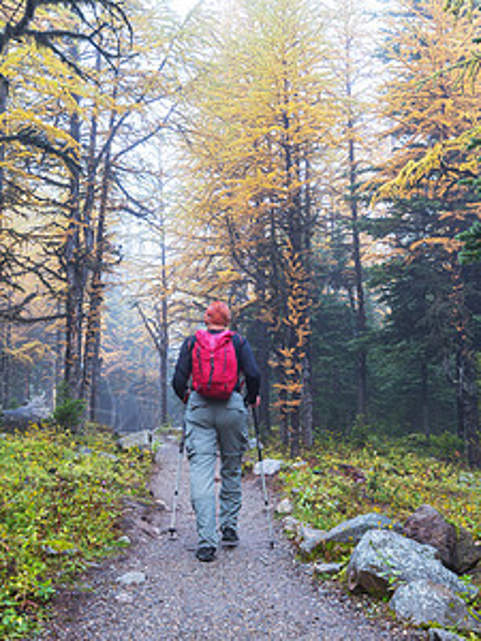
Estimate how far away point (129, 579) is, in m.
4.656
